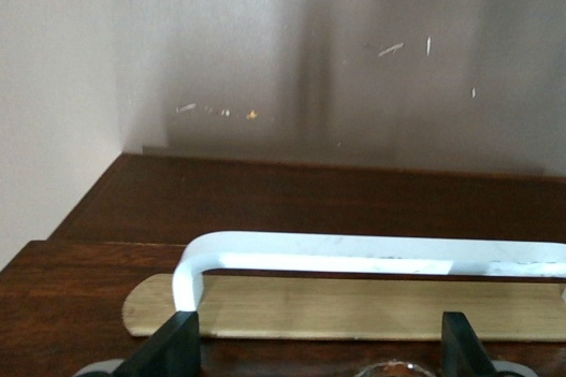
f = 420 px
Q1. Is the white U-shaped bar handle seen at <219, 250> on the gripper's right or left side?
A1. That's left.

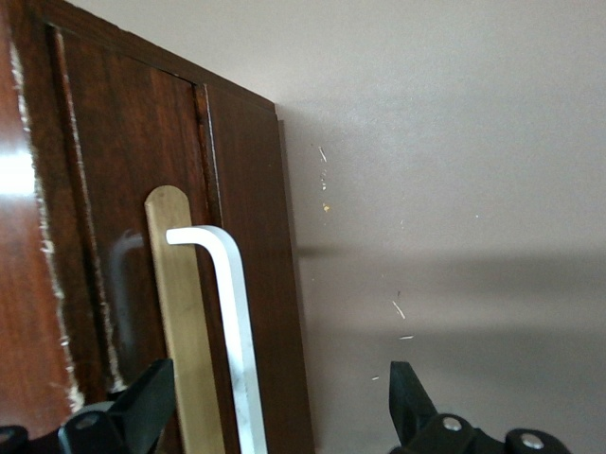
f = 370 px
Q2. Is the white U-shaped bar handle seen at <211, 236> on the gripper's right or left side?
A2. That's left.

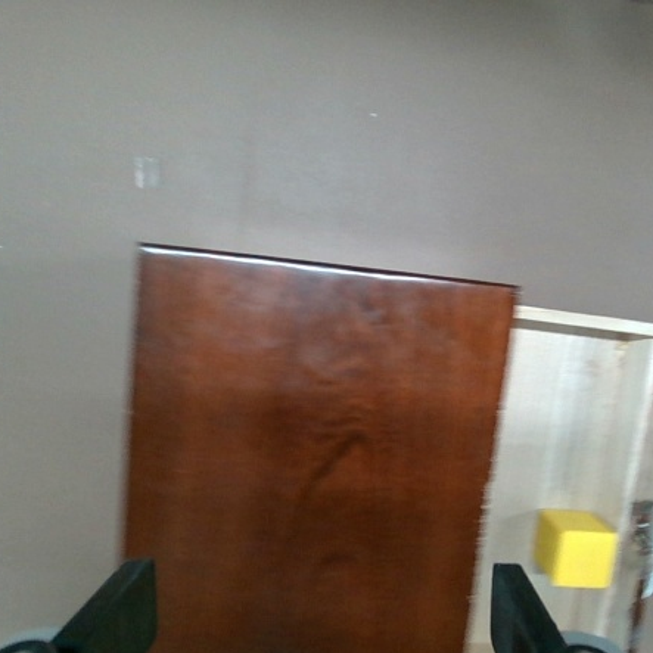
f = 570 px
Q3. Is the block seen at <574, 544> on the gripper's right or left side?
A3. That's right.

